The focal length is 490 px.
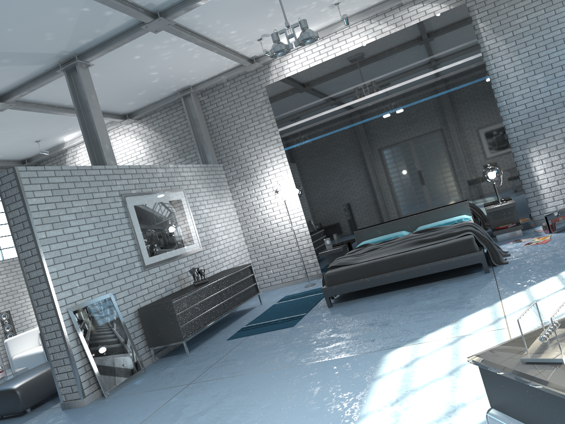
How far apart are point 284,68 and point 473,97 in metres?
3.16

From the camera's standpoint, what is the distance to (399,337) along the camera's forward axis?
13.3 ft

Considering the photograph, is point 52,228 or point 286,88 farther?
point 286,88

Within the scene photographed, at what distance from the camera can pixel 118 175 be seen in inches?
249

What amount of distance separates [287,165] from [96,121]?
3.44 metres

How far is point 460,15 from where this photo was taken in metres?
7.32

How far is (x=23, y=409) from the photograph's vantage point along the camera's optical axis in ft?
17.0

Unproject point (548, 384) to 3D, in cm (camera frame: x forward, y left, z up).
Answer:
(108, -59, -38)

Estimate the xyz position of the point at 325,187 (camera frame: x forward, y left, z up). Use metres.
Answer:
(8.31, -0.73, 0.41)

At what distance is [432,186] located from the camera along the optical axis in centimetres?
770

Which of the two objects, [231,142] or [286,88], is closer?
[286,88]

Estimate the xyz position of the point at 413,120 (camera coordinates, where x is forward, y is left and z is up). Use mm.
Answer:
(7701, -2062, 1446)

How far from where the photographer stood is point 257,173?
8883mm

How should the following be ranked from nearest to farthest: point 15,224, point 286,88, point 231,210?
point 15,224 < point 286,88 < point 231,210

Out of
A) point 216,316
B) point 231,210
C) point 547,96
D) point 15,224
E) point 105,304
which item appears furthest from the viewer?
point 231,210

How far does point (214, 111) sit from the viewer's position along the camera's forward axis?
906 cm

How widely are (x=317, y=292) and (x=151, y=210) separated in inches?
106

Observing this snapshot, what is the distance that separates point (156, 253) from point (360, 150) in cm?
366

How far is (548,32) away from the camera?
7.08 meters

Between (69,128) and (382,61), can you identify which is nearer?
(382,61)

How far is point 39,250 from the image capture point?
4.90 meters

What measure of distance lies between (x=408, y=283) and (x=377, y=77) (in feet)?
11.5

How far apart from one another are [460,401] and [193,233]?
5.46 metres
